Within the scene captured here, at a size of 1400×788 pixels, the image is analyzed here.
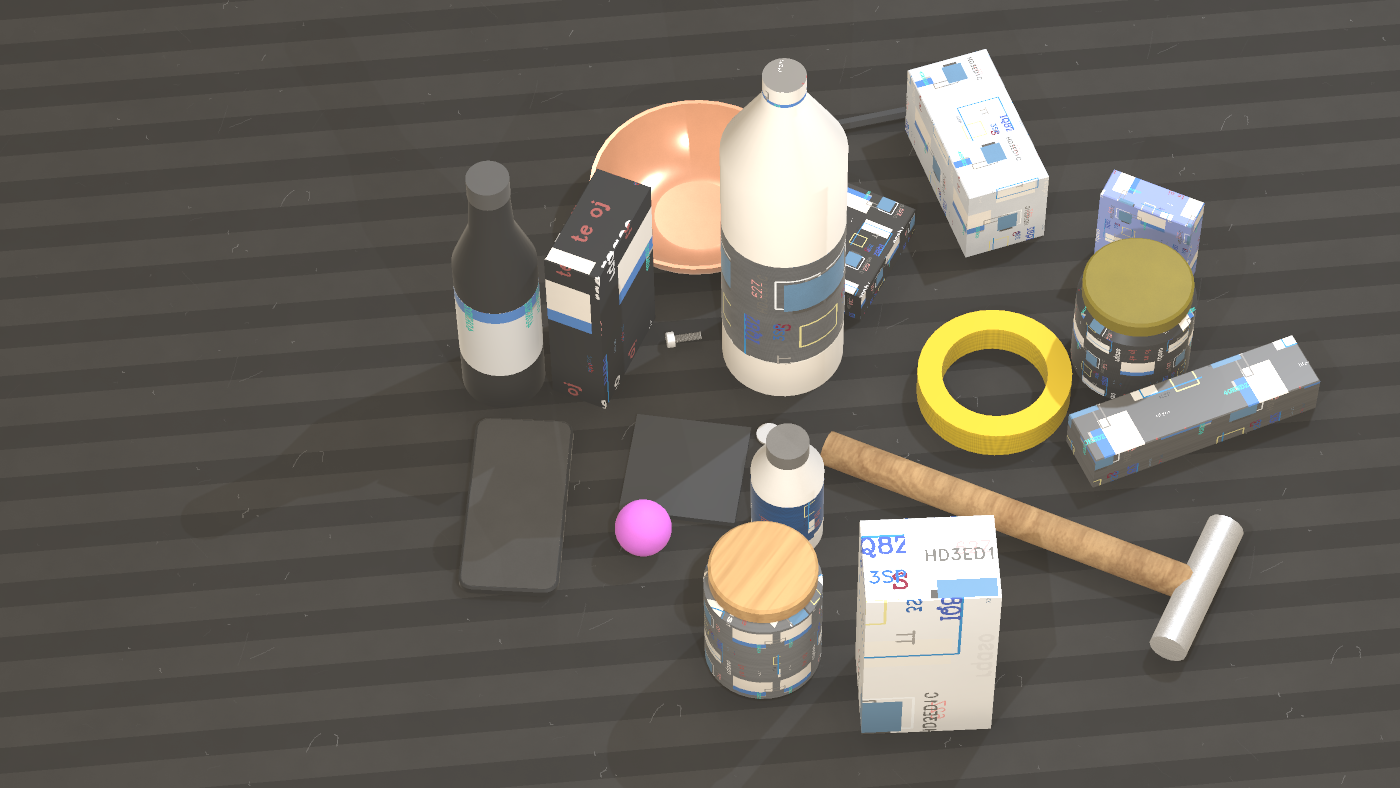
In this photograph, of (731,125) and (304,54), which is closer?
(731,125)

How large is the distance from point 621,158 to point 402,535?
352 millimetres

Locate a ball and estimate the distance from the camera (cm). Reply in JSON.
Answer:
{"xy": [643, 527], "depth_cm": 301.1}

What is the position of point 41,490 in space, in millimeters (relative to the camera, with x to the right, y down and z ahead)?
(-468, 69, 3079)

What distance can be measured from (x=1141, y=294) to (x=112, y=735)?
2.558 feet

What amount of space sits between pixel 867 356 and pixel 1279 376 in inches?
11.69

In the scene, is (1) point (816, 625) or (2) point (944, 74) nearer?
(1) point (816, 625)

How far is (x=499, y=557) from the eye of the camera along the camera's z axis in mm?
3033

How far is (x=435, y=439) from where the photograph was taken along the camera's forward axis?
122.07 inches

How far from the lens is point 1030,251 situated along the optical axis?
3.190 meters

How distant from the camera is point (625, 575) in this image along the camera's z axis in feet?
9.949

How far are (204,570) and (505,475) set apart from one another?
0.222m

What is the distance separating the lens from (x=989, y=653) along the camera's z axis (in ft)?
9.436

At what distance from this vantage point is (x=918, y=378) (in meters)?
3.097

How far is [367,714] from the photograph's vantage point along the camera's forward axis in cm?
297.0

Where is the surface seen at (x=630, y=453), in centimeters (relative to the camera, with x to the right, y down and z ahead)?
(-5.0, 4.2, 308.6)

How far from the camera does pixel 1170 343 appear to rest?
10.026 feet

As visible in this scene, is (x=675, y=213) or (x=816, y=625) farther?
(x=675, y=213)
